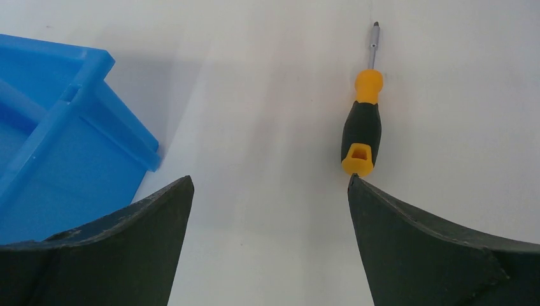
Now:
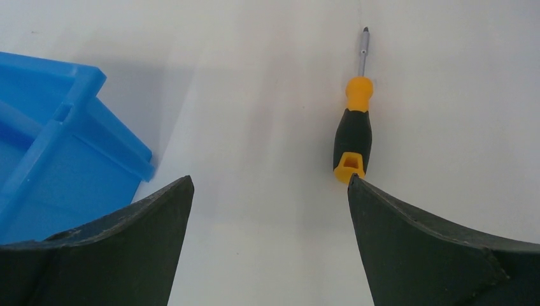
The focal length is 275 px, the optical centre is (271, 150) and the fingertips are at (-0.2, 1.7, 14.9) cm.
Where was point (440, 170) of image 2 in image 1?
[452, 166]
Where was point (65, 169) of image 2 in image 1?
[71, 151]
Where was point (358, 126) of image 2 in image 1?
[368, 118]
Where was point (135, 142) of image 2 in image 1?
[142, 130]
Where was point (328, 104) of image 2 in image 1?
[337, 98]
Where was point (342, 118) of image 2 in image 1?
[351, 110]
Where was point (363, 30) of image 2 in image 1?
[374, 24]
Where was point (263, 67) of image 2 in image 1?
[271, 62]
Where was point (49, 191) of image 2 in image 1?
[54, 171]
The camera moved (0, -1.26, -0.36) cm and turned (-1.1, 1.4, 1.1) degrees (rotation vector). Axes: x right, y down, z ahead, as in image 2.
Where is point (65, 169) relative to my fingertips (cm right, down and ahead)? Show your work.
In image 1: (71, 151)
Lens distortion: small
Corrected for the turn = (71, 151) rotated by (1.1, -1.4, -1.1) degrees = (61, 150)
Parallax in y = 150 - 169 = -19 px
Pixels from centre = 150 - 150 = 0 px
Depth = (focal length * move down - pixels from centre * move ahead) / parallax = (275 * (-1.26) - 0 * (-0.36)) / (-19) = (-346.5 - 0) / (-19) = -346.5 / (-19) = 18.2 cm
Right of the camera ≈ -13.8 cm
Down from the camera ≈ 1.3 cm
Offset = (right, down, depth) - fingertips = (-13.8, 1.3, 18.2) - (-0.2, 1.7, 14.9) = (-13.6, -0.4, 3.3) cm
Would closing now pinch that exact spot? no
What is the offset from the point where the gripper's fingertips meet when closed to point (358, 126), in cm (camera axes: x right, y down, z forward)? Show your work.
In image 1: (368, 118)
Lens distortion: small
Corrected for the turn = (368, 118) rotated by (1.1, -1.4, -1.1) degrees = (360, 111)
Parallax in y = 111 - 126 = -15 px
Pixels from centre = 111 - 150 = -39 px
Depth = (focal length * move down - pixels from centre * move ahead) / parallax = (275 * (-1.26) - (-39) * (-0.36)) / (-15) = (-346.5 - 14.04) / (-15) = -360.54 / (-15) = 24.0 cm
Right of the camera = (x - centre x) * depth / focal length = (358 - 271) * 24.0 / 275 = 7.6 cm
Down from the camera = (y - centre y) * depth / focal length = (126 - 150) * 24.0 / 275 = -2.1 cm
Offset = (right, down, depth) - fingertips = (7.6, -2.1, 24.0) - (-0.2, 1.7, 14.9) = (7.8, -3.8, 9.1) cm
Would closing now pinch that exact spot? no
